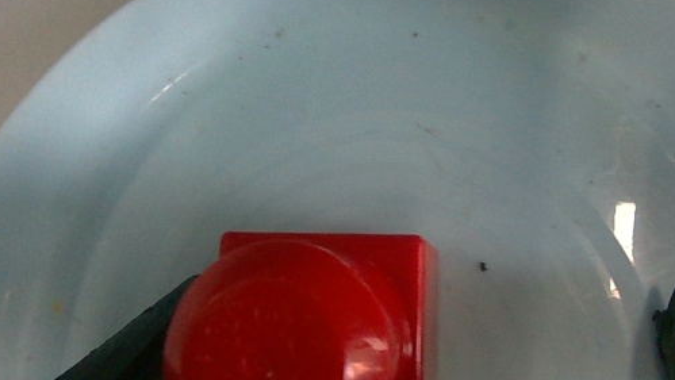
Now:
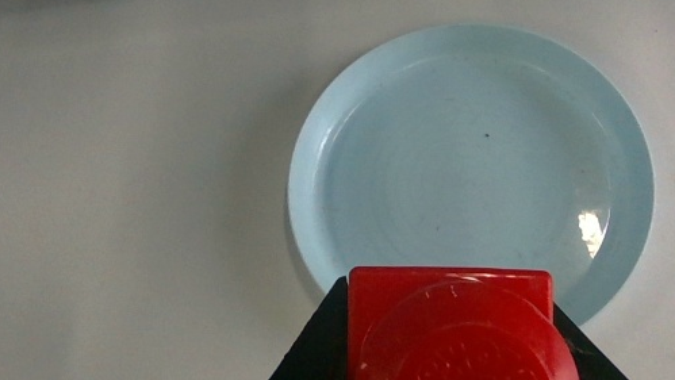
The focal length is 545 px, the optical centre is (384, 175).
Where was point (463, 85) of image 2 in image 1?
[402, 32]
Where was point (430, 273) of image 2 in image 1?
on the gripper
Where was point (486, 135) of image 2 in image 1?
[416, 182]
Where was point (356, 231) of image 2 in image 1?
[48, 341]
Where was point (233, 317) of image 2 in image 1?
out of view
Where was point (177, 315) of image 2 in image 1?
out of view
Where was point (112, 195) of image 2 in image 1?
out of view
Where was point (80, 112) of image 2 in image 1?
out of view
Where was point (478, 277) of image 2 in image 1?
on the gripper
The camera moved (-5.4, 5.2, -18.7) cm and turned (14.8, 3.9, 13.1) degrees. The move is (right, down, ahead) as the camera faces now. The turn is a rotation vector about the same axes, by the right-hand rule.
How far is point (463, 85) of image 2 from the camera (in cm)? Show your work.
Same point in image 1: (402, 32)
Lens distortion: small
With the camera's turn undone = (402, 32) rotated by (-14.8, -3.9, -13.1) degrees = (349, 179)
Disparity in x = 349 - 463 = -114 px
Pixels from centre = 349 - 384 = -35 px
Depth = (focal length * move right - pixels from centre * move ahead) / disparity = (545 * (-5.4) - (-35) * (-18.7)) / (-114) = (-2943 - 654.5) / (-114) = -3597.5 / (-114) = 31.6 cm
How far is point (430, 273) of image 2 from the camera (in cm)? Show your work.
Same point in image 1: it moves with the camera, so can't triangulate
Depth by eye: about 7.8 cm
